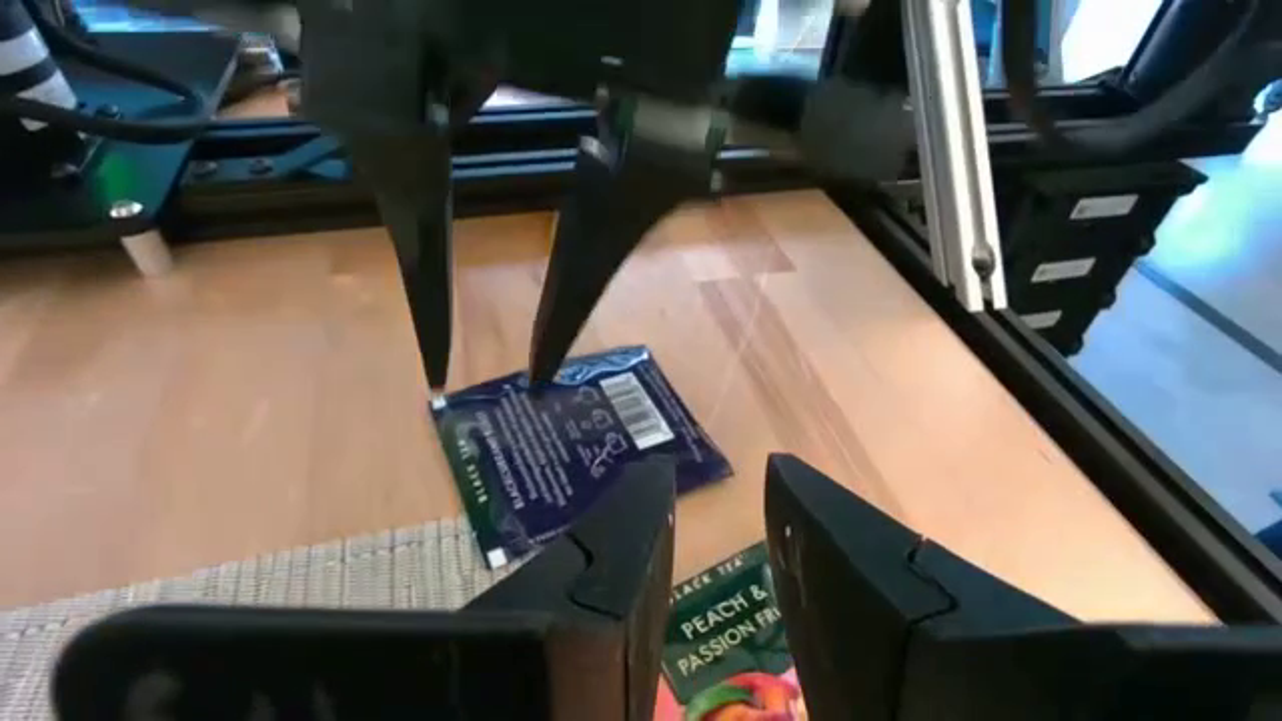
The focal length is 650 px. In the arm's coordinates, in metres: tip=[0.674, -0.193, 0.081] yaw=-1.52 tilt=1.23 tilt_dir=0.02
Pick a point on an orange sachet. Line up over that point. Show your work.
Orange sachet: pixel (732, 641)
Going straight down, the gripper lands at: (669, 663)
Error right in the image ≈ 0.015 m
Error up in the image ≈ 0.005 m
Image right, in the arm's axes = (cos(yaw), sin(yaw)) = (cos(-1.52), sin(-1.52)) = (0.051, -0.999)
Image up, in the arm's axes = (-sin(yaw), cos(yaw)) = (0.999, 0.051)
Move = error right * image right + error up * image up = 0.015 * (0.051, -0.999) + 0.005 * (0.999, 0.051) = (0.006, -0.015) m
Goal = tip + move = (0.674, -0.193) + (0.006, -0.015) = (0.680, -0.208) m
Length of the move = sqrt(0.006^2 + (-0.015)^2) = 0.016 m
Lined up to begin with (within 0.02 m)? 0.016 < 0.02, so yes
